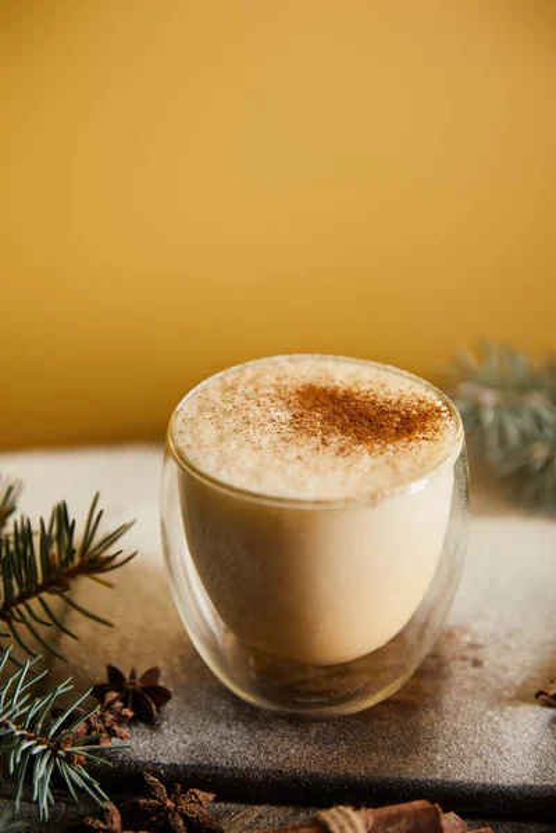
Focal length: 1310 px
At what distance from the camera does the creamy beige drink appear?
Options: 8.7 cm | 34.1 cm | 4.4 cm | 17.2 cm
34.1 cm
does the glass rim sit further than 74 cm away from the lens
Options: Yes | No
No
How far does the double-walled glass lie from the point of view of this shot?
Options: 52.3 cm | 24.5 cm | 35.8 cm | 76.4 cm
35.8 cm
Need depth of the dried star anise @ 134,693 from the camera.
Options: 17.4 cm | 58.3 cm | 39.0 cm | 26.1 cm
39.0 cm
